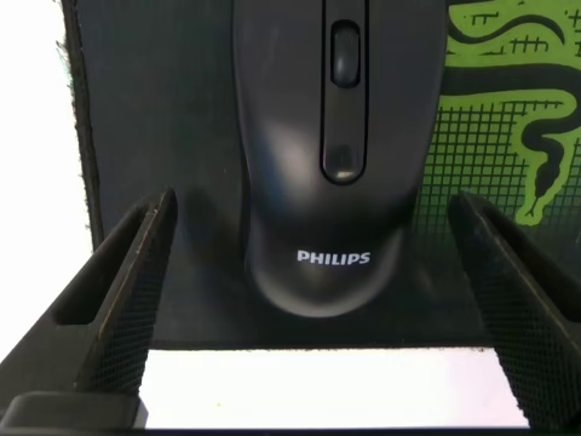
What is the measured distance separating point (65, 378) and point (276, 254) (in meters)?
0.061

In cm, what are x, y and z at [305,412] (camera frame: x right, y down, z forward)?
(0.7, 8.5, 17.1)

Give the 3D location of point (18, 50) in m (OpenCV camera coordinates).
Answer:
(-0.086, -0.053, 0.121)

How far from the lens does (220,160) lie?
5.27 inches

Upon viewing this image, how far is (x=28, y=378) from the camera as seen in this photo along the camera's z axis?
2.52 inches

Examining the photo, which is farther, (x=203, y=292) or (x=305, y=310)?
(x=203, y=292)

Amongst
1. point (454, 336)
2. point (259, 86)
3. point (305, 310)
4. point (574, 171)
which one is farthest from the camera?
point (454, 336)

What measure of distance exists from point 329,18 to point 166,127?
6.5 cm

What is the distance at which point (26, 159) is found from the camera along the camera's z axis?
5.17 inches

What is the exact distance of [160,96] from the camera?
0.415ft

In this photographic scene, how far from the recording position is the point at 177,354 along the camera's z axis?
0.520 feet

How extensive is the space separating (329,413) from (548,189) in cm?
12.6

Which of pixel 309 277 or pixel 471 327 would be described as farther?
pixel 471 327

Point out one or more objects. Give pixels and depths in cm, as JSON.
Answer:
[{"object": "black mouse", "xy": [324, 158], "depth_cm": 10.0}]

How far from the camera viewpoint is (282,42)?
9.4cm

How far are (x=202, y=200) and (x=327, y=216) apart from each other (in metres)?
0.053

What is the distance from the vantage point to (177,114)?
12.9 centimetres

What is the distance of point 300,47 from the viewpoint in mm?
94
